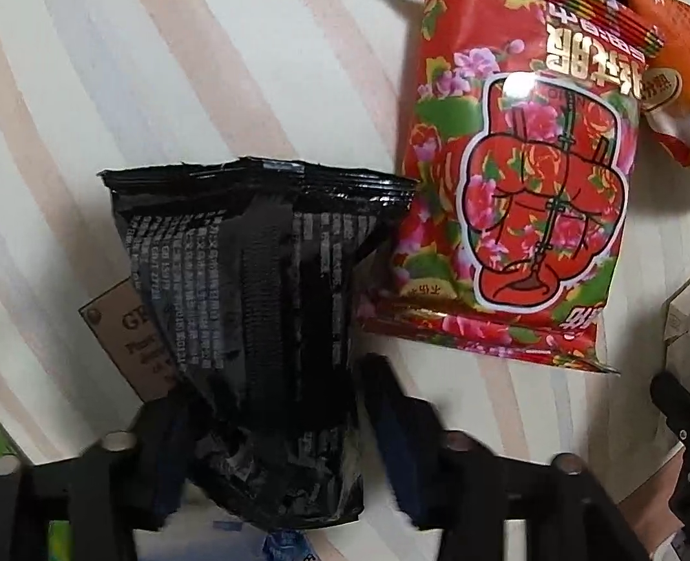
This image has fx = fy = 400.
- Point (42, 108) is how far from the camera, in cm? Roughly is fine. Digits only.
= 10
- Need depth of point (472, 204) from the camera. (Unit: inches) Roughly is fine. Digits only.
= 4
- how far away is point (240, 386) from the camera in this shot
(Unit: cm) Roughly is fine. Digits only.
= 9
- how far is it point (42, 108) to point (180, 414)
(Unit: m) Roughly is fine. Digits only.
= 0.11
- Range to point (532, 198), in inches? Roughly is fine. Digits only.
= 4
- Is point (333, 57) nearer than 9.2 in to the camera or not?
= Yes
